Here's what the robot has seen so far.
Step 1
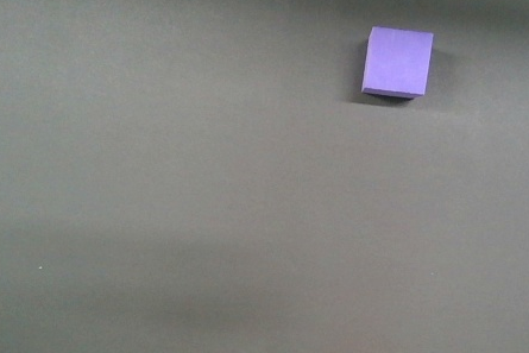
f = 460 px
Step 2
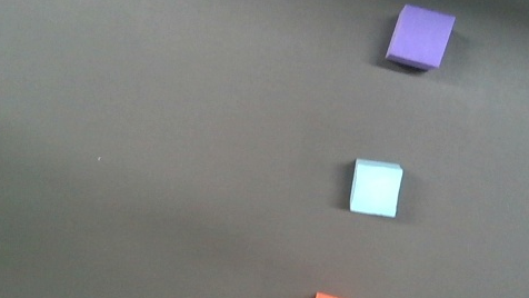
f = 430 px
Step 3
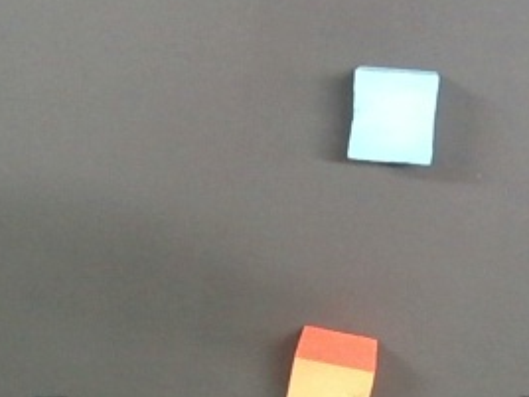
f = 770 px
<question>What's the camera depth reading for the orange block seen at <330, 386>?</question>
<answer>56.4 centimetres</answer>
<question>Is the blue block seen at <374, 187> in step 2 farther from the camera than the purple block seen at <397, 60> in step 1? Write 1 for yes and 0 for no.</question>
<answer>1</answer>
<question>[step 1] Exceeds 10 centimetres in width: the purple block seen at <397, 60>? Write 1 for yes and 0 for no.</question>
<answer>0</answer>
